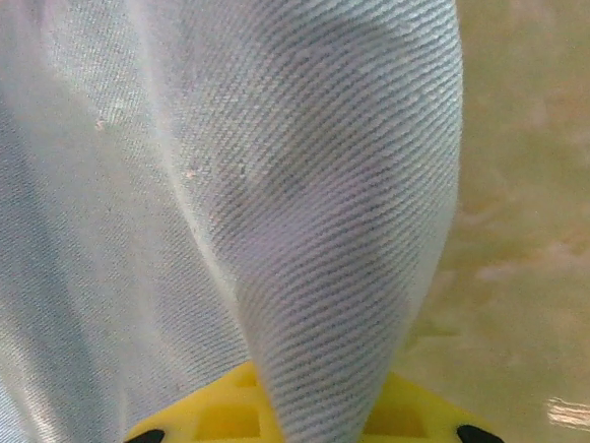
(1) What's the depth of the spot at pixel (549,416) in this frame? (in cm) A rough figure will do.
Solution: Around 15 centimeters.
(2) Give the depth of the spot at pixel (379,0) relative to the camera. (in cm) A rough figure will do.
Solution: About 6 centimeters from the camera.
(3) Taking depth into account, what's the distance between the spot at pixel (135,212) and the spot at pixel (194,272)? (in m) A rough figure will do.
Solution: Straight line: 0.04 meters.
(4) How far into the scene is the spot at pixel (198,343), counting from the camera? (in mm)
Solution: That's 146 millimeters.
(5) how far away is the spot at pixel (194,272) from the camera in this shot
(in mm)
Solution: It's 147 millimeters away.
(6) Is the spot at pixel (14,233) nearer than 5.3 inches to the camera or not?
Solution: No
